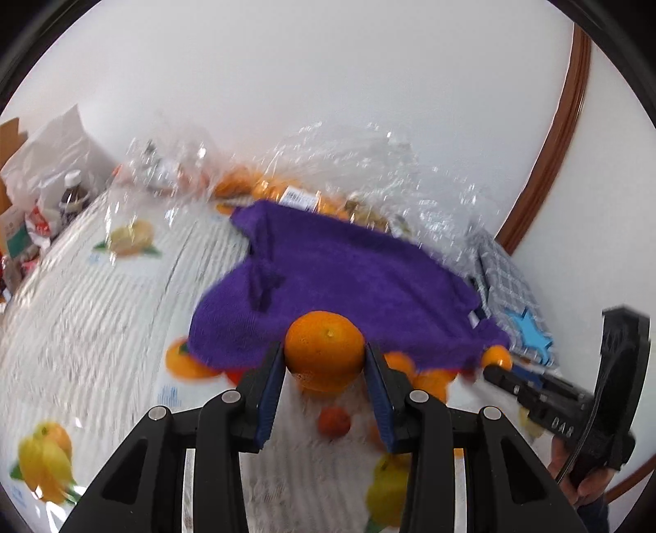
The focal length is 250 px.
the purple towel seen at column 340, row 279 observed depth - 29.9 centimeters
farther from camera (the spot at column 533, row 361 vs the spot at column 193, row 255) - The spot at column 533, row 361
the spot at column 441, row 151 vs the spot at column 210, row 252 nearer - The spot at column 210, row 252
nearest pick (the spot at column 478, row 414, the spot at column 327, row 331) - The spot at column 478, row 414
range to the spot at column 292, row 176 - 39.5 centimeters
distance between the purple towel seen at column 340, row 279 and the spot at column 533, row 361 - 40.3 centimeters
